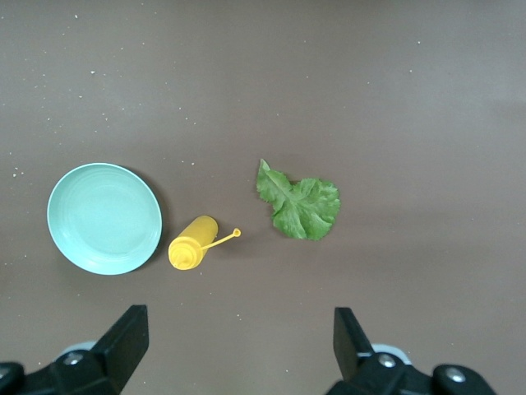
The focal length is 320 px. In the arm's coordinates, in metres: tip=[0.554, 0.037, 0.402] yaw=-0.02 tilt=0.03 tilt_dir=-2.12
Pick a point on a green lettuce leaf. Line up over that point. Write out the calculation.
Green lettuce leaf: at (306, 206)
Spot straight below the gripper: (259, 201)
Offset right in the picture: about 0.081 m
Offset up in the picture: about -0.008 m
Picture right, in the arm's axes = (cos(yaw), sin(yaw)) = (cos(-0.02), sin(-0.02)) = (1.000, -0.020)
Picture up, in the arm's axes = (-sin(yaw), cos(yaw)) = (0.020, 1.000)
Move = offset right * picture right + offset up * picture up = 0.081 * (1.000, -0.020) + (-0.008) * (0.020, 1.000) = (0.081, -0.010) m
Goal = tip + move = (0.554, 0.037) + (0.081, -0.010) = (0.635, 0.027) m
Length of the move = sqrt(0.081^2 + (-0.010)^2) = 0.082 m
Lined up before moving (within 0.02 m)? 0.082 >= 0.02, so no
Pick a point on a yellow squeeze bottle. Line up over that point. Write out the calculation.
Yellow squeeze bottle: at (189, 247)
Spot straight below the gripper: (259, 201)
Offset right in the picture: about -0.091 m
Offset up in the picture: about -0.039 m
Picture right, in the arm's axes = (cos(yaw), sin(yaw)) = (cos(-0.02), sin(-0.02)) = (1.000, -0.020)
Picture up, in the arm's axes = (-sin(yaw), cos(yaw)) = (0.020, 1.000)
Move = offset right * picture right + offset up * picture up = -0.091 * (1.000, -0.020) + (-0.039) * (0.020, 1.000) = (-0.092, -0.037) m
Goal = tip + move = (0.554, 0.037) + (-0.092, -0.037) = (0.462, 0.000) m
Length of the move = sqrt((-0.092)^2 + (-0.037)^2) = 0.099 m
Lined up before moving (within 0.02 m)? 0.099 >= 0.02, so no
